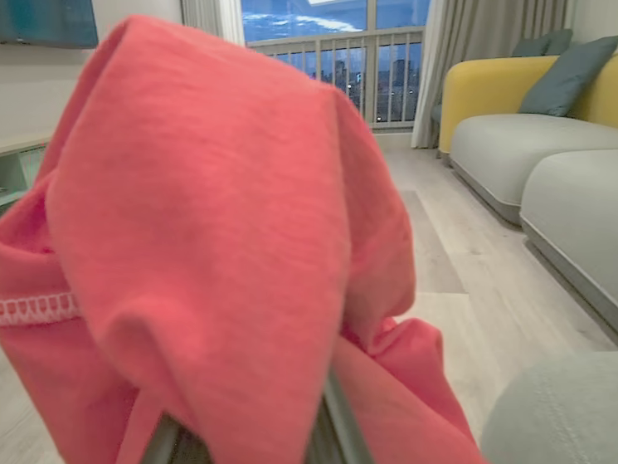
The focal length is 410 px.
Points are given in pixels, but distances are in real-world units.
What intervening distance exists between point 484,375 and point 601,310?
395mm

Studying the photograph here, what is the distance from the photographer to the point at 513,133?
198.4cm

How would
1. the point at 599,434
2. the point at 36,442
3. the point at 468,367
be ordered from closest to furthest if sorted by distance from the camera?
the point at 599,434
the point at 36,442
the point at 468,367

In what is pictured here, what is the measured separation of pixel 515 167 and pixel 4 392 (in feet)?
6.232

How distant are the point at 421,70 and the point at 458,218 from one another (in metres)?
2.268

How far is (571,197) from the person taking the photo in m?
1.317

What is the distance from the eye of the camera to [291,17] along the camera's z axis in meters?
3.935

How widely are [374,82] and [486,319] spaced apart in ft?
10.879

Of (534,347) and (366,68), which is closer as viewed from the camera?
(534,347)

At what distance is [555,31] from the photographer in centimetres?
325.4

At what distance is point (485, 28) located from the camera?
3.573m

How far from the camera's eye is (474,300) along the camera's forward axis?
1.331m

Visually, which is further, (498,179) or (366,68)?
(366,68)

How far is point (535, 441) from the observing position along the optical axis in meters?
0.439

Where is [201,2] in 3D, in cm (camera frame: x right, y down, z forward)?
(-96.6, -209.0, 361.9)

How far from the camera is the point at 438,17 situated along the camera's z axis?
3.569 m

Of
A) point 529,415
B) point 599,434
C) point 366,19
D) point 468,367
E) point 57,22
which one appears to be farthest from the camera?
point 366,19

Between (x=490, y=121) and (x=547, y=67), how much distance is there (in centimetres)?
71.6

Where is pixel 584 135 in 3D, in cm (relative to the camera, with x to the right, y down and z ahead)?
(111.5, -39.3, 181.8)

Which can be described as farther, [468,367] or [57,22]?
[57,22]

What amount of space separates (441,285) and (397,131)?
294.1 centimetres

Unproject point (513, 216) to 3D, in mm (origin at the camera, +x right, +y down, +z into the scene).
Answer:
(848, -65, 1852)

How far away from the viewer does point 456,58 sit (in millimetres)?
3673
